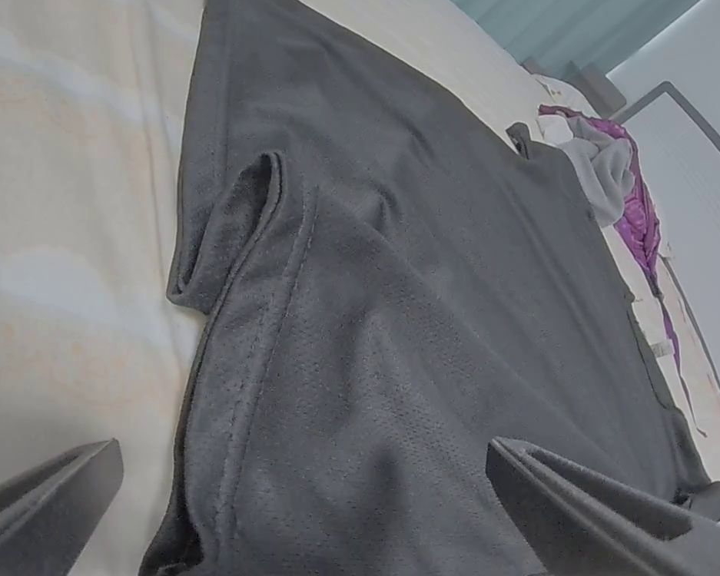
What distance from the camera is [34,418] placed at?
0.069 meters

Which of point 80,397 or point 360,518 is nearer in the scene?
point 80,397

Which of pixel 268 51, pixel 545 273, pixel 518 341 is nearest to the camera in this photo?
pixel 268 51

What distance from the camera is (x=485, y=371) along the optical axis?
0.525ft

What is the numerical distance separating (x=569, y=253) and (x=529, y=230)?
8.7 cm

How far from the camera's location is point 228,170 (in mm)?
126

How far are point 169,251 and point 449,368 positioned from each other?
105 millimetres

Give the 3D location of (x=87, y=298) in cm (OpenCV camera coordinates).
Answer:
(-6.8, 0.4, 8.7)

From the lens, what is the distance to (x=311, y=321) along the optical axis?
12.0 centimetres

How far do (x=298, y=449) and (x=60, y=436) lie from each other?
0.059m

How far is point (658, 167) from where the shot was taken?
1408mm

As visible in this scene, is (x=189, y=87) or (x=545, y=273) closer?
(x=189, y=87)

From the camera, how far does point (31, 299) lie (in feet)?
0.252

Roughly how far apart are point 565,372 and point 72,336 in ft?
0.859

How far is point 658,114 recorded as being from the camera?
1.449 meters

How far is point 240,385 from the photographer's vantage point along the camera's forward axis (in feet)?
0.312

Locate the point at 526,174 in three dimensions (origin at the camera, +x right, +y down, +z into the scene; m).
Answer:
(0.179, -0.117, 0.405)

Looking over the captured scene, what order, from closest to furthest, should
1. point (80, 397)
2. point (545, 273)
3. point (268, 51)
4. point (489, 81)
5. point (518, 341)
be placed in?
point (80, 397) < point (268, 51) < point (518, 341) < point (545, 273) < point (489, 81)

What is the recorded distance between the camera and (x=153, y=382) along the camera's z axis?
3.59 inches

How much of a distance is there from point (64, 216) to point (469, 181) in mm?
248

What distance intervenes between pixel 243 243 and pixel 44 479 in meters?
0.079

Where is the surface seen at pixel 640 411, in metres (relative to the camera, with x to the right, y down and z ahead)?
(0.275, 0.122, 0.347)

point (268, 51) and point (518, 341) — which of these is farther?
point (518, 341)
